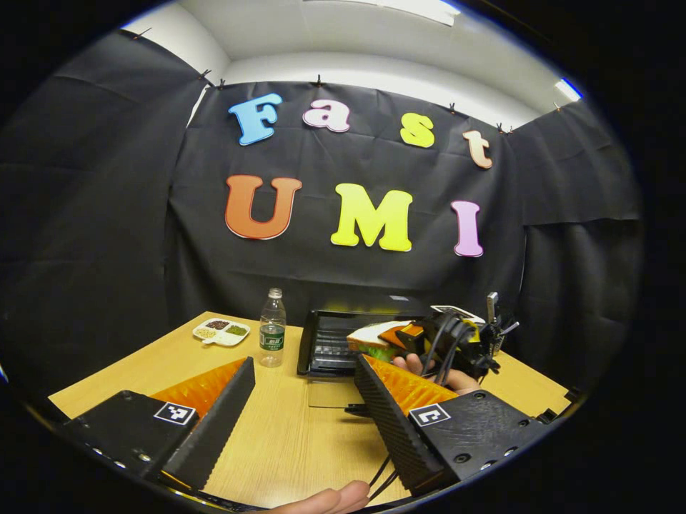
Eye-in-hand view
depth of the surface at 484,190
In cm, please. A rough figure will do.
About 100 cm.
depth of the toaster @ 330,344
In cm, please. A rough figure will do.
About 55 cm.
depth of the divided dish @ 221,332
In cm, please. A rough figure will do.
About 55 cm.
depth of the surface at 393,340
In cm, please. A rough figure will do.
About 31 cm.
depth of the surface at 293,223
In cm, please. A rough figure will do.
About 89 cm.
